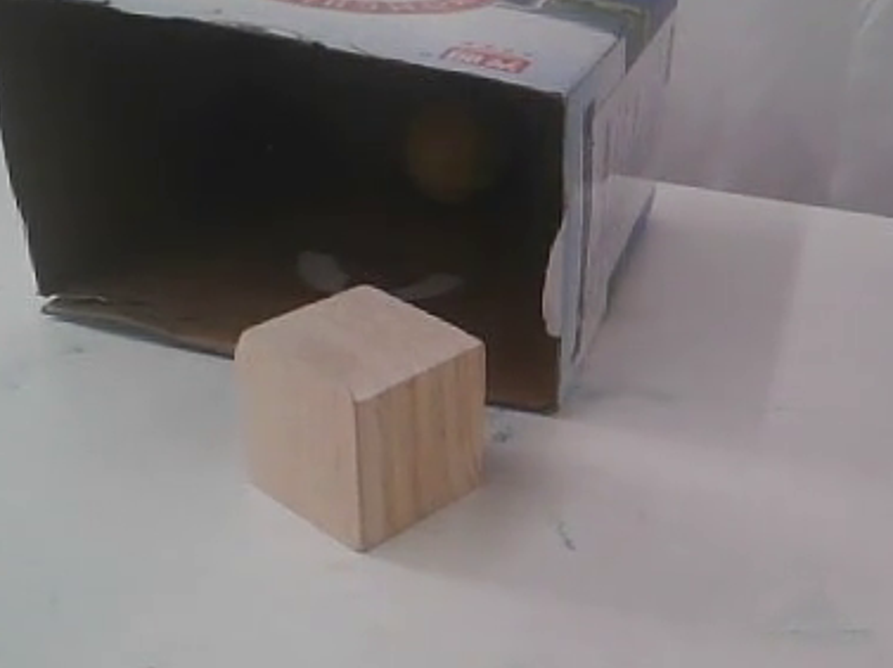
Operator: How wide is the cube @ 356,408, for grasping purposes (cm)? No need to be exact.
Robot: around 8 cm
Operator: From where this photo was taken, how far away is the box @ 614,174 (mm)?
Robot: around 506 mm
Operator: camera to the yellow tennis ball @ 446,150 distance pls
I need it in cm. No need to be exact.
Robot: around 63 cm
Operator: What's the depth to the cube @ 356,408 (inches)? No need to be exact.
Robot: around 14 in
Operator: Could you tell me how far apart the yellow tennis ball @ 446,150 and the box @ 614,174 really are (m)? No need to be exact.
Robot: around 0.15 m
